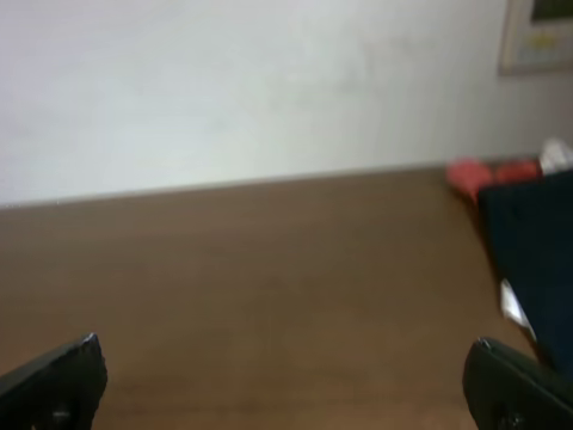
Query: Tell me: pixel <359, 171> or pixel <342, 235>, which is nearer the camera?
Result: pixel <342, 235>
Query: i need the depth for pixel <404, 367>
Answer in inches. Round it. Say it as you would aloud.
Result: twelve inches
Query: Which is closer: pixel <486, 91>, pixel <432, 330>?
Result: pixel <432, 330>
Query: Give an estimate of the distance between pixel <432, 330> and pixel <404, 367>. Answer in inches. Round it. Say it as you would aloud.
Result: two inches
